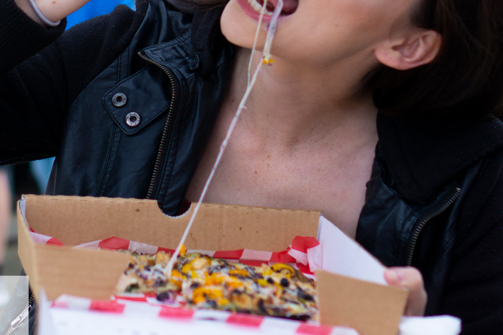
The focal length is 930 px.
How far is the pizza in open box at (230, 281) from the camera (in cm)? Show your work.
Edge pixels: (124, 270), (315, 295)
Physical size ≈ 27.4 cm
Size in pixels = sqrt((315 - 124)^2 + (295 - 270)^2) = 193 px
Depth = focal length * physical size / size in pixels = 930 * 27.4 / 193 = 132.0 cm
